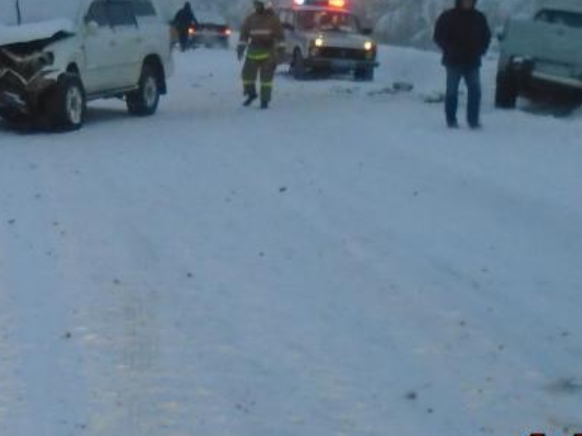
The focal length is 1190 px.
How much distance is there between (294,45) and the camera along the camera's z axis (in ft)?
93.5

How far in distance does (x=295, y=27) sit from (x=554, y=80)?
10920 mm

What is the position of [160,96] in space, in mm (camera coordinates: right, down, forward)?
(-2247, -2082, 20353)

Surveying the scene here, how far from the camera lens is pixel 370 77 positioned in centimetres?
2837

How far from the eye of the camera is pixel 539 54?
1912 cm

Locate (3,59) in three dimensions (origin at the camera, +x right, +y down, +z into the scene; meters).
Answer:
(-3.81, -2.10, 15.42)

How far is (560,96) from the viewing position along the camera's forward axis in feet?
63.4

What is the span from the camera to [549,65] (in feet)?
62.4

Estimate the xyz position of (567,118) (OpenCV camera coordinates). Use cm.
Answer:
(408, -153, 1854)

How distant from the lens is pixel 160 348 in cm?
628

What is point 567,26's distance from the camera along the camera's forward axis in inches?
768

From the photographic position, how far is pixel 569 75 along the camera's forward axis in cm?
1890

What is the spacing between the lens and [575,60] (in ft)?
61.8
